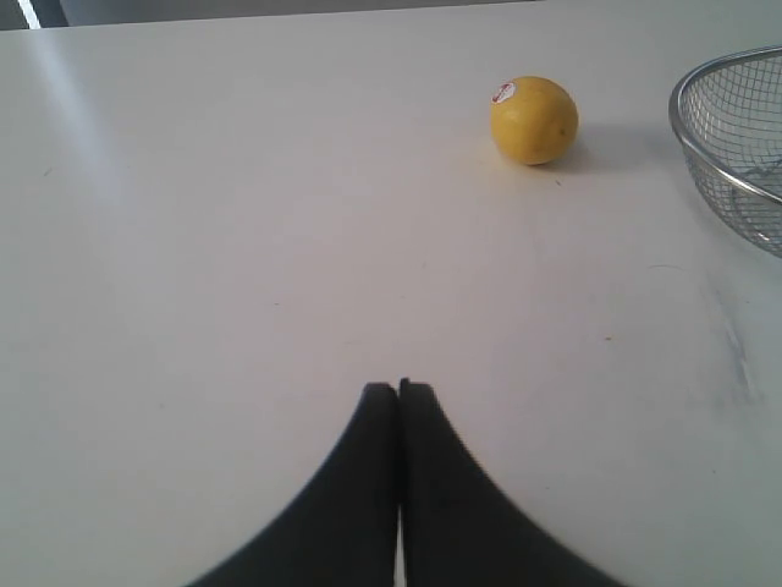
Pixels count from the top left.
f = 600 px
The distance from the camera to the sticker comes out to 39.9 cm.
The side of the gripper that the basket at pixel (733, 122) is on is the right.
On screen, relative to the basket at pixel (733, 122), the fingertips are lower.
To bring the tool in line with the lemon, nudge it right.
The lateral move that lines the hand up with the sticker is 7.4 cm right.
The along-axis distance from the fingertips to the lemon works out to 28.8 cm.
